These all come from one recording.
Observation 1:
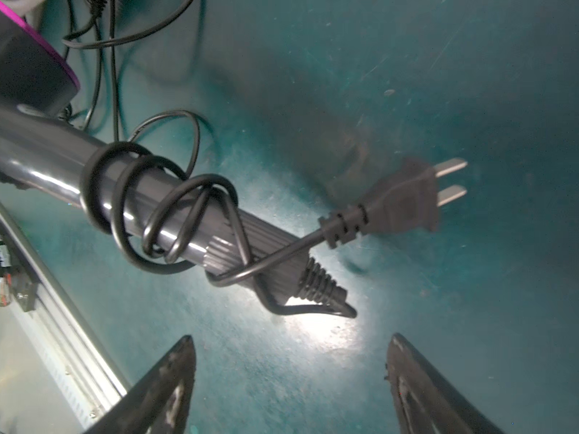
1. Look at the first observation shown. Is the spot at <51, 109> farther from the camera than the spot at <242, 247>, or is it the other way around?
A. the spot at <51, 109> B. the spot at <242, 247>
A
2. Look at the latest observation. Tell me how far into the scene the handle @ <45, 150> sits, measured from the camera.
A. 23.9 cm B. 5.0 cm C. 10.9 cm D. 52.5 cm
C
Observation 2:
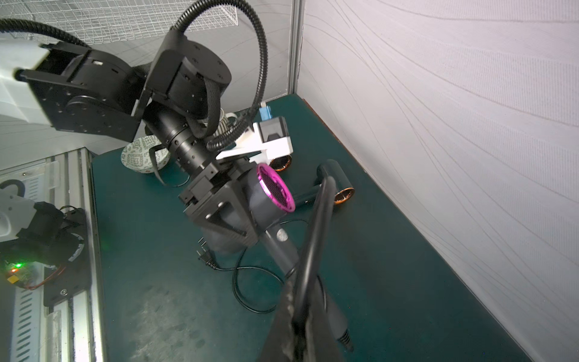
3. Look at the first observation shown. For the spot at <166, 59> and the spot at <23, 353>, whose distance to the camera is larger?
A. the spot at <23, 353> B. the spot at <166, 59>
A
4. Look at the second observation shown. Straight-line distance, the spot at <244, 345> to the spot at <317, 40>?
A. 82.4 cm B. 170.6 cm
A
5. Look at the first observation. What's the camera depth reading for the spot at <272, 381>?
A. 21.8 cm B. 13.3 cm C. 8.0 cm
A
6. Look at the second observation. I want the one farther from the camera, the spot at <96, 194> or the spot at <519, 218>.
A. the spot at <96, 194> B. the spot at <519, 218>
A
